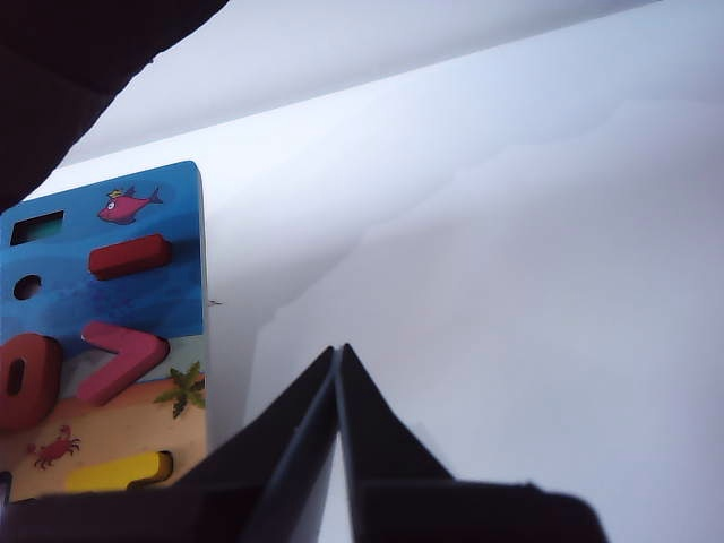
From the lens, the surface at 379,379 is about 0.249 metres away.
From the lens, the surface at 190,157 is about 0.504 metres away.
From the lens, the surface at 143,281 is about 0.252 metres away.
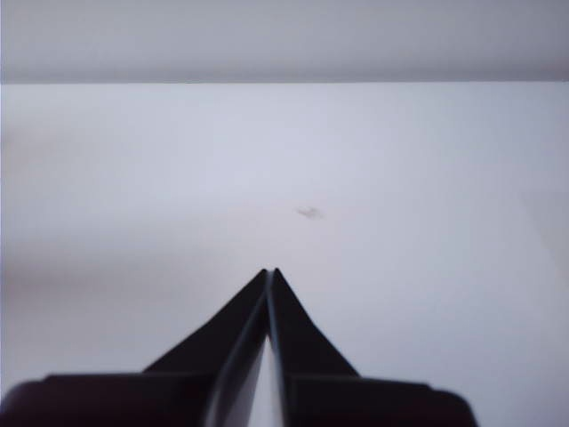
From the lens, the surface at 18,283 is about 0.282 metres away.
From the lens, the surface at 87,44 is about 0.529 metres away.
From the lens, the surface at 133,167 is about 0.391 metres away.
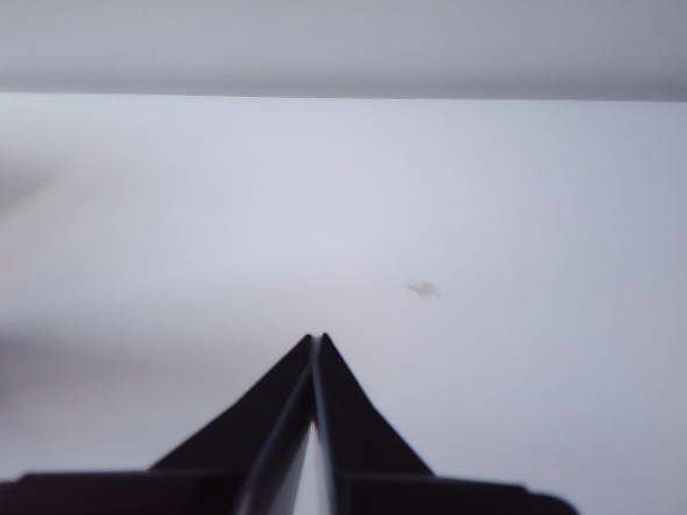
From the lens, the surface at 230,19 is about 0.524 metres away.
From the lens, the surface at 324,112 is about 0.536 metres away.
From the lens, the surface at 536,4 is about 0.463 metres away.
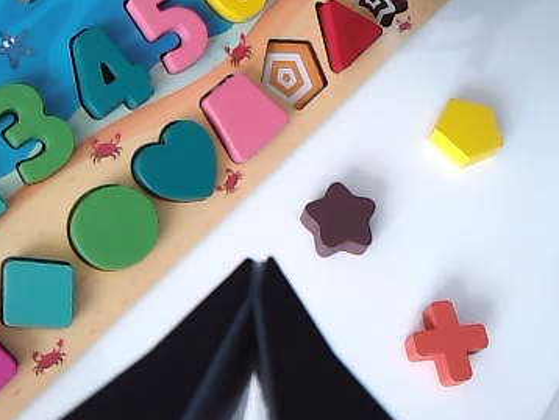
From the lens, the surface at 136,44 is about 0.315 metres away.
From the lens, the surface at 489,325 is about 0.326 metres away.
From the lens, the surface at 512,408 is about 0.312 metres away.
